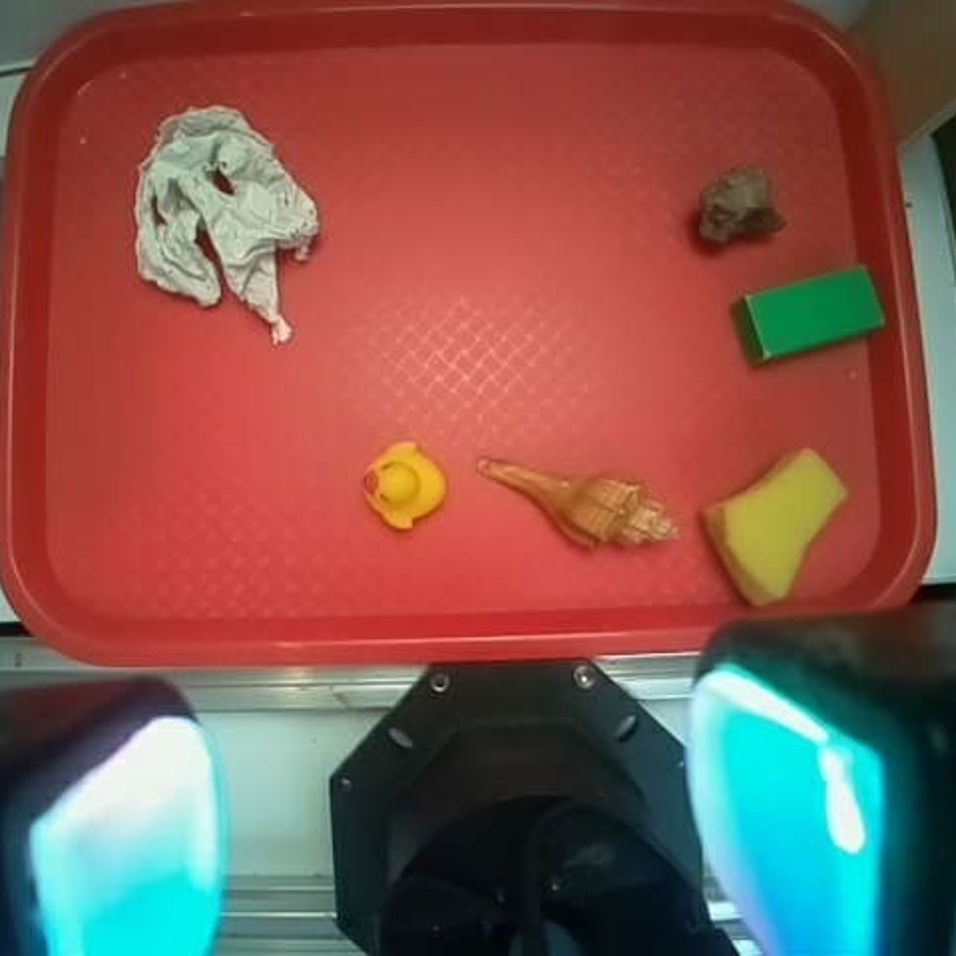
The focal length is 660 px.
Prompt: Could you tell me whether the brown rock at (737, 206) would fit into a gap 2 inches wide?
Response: yep

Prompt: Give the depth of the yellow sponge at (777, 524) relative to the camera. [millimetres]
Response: Roughly 274 millimetres from the viewpoint.

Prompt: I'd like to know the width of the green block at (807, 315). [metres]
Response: Roughly 0.030 metres.

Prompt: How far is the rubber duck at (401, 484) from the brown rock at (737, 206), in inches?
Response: Around 7.3 inches.

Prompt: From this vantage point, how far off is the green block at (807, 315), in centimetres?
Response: The camera is 28.4 centimetres from the green block at (807, 315).

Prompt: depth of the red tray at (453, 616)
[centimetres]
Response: Roughly 28.4 centimetres from the viewpoint.

